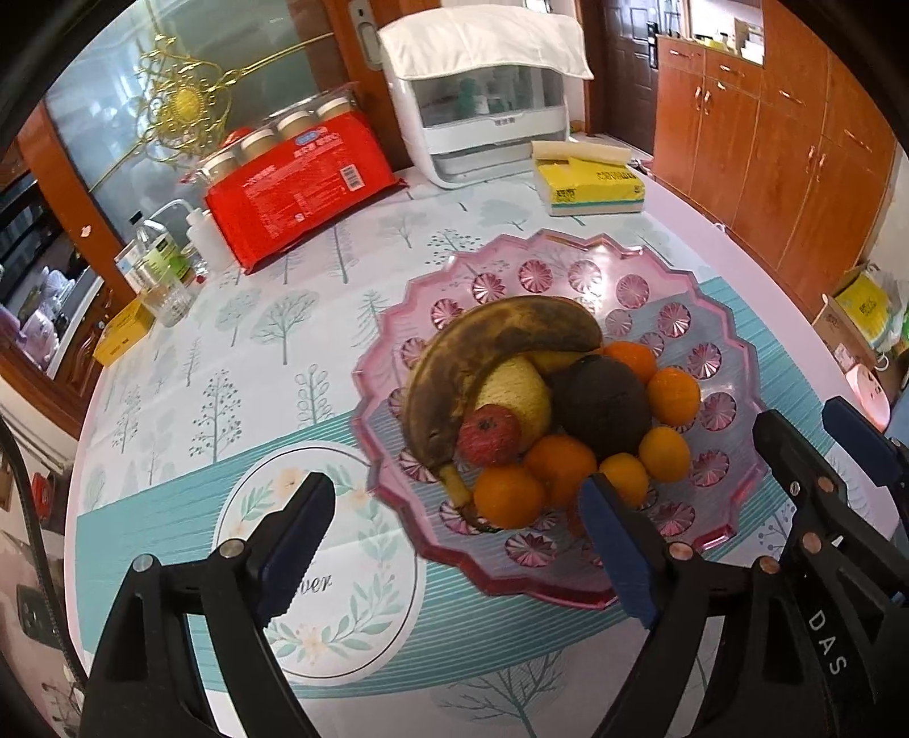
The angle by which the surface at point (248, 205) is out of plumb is 20°.
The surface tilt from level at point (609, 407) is 36°.
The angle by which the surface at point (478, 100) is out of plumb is 15°.
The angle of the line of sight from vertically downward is 37°.
